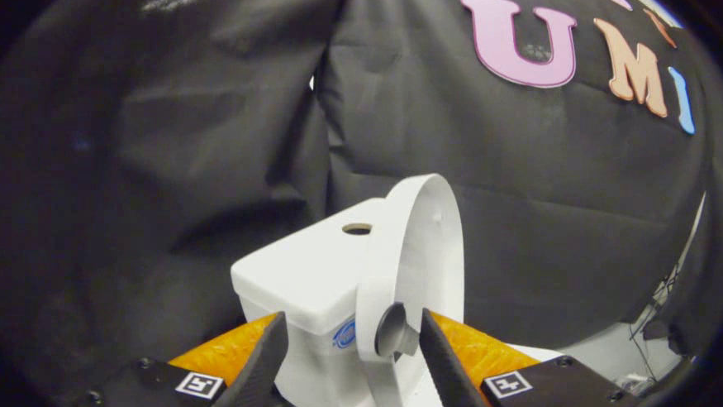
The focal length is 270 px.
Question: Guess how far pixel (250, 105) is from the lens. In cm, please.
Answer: about 37.1 centimeters

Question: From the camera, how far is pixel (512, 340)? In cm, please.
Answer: about 70.0 centimeters

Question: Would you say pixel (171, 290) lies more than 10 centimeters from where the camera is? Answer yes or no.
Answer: yes

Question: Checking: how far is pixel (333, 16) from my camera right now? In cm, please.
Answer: about 49.0 centimeters

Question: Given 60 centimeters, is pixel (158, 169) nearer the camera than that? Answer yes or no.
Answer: yes

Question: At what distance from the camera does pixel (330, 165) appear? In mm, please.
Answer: about 638 millimeters

